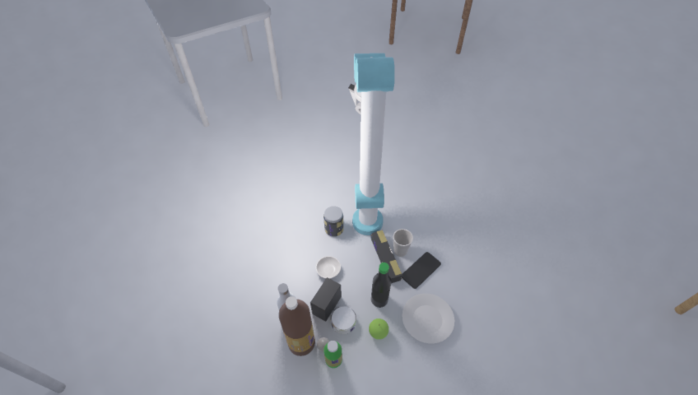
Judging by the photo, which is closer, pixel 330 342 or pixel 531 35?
pixel 330 342

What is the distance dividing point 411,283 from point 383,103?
2.123 ft

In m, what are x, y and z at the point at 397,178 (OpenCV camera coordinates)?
(0.205, -0.082, 1.789)

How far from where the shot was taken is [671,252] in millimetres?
1566

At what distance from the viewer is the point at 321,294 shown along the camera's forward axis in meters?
1.361

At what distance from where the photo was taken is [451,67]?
2270 mm

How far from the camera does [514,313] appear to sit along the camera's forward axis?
1.419m

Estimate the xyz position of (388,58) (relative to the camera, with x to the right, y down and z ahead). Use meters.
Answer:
(0.105, -0.371, 1.126)

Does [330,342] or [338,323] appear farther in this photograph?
[338,323]

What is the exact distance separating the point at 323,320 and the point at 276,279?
9.14 inches

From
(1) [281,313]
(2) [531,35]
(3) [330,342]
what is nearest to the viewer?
(1) [281,313]

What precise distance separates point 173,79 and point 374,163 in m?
1.413

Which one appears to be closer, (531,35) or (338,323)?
(338,323)

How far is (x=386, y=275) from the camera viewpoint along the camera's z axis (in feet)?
4.219

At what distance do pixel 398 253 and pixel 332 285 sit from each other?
11.60 inches

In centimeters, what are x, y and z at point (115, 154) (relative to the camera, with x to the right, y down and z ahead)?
(-103.9, -19.2, 187.5)

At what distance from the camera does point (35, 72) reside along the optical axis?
2247 mm

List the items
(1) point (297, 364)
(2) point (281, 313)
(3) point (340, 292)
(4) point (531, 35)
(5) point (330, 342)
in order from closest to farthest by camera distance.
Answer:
(2) point (281, 313), (5) point (330, 342), (1) point (297, 364), (3) point (340, 292), (4) point (531, 35)

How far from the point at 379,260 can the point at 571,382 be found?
27.90 inches

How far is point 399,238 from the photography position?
60.97 inches

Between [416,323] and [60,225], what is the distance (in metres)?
1.400

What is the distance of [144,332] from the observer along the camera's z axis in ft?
4.524

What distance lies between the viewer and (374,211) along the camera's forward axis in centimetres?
153.9
